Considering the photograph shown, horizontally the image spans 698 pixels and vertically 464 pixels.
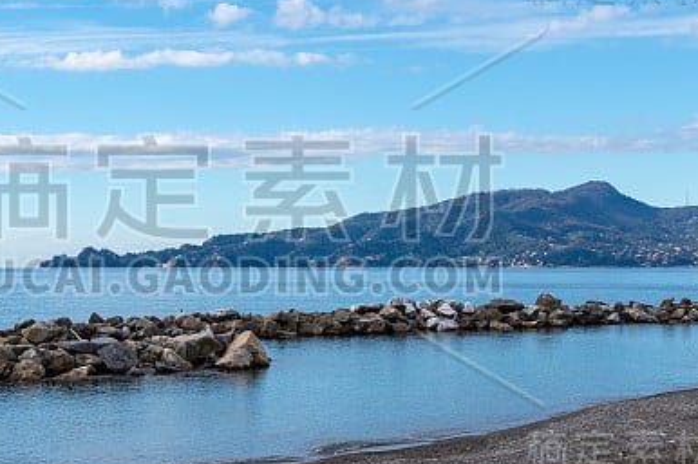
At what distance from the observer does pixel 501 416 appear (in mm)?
23829

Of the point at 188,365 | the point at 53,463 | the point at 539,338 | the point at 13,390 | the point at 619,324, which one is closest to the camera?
the point at 53,463

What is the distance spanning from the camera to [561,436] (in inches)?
780

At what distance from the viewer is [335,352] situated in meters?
38.5

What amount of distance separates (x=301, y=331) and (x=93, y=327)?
1068 cm

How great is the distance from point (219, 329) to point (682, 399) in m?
18.3

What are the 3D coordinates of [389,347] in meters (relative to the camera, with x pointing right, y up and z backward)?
(1.39, -4.08, -41.14)

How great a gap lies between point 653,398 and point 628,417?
4235mm

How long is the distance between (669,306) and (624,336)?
44.6 ft

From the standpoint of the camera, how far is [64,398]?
25.6m

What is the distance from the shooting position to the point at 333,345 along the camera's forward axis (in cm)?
4138

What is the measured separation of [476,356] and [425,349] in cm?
269

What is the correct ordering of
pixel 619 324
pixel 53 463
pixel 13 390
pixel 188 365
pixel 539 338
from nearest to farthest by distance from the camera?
pixel 53 463
pixel 13 390
pixel 188 365
pixel 539 338
pixel 619 324

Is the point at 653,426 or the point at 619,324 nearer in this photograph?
the point at 653,426

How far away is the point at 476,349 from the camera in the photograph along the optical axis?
40938 millimetres

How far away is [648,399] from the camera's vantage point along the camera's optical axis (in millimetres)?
25843

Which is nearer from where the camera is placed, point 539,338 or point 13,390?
point 13,390

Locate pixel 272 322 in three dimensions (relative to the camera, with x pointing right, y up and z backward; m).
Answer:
(-2.95, -3.47, -44.19)

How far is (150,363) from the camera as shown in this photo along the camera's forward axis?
3113 centimetres

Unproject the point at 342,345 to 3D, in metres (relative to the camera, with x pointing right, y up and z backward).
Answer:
(-0.25, -4.06, -41.45)

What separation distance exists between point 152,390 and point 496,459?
1176cm

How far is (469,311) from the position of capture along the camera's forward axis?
5226cm

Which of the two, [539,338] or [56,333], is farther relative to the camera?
[539,338]
